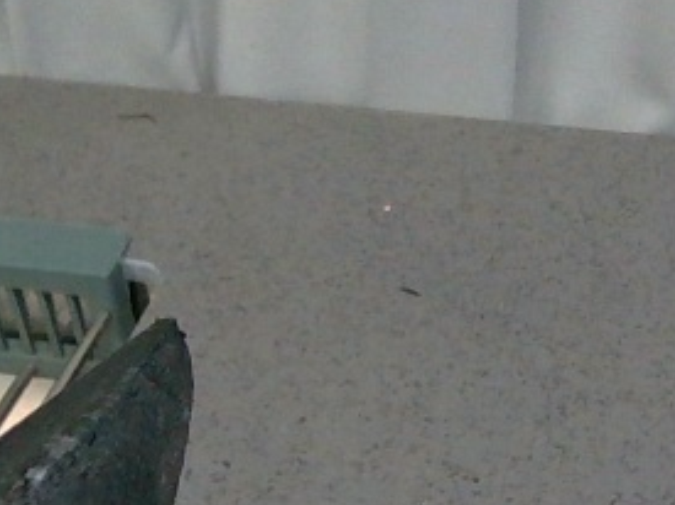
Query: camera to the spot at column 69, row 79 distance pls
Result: 69.9 cm
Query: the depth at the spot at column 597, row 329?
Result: 48.2 cm
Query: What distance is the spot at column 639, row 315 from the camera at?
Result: 49.0 cm
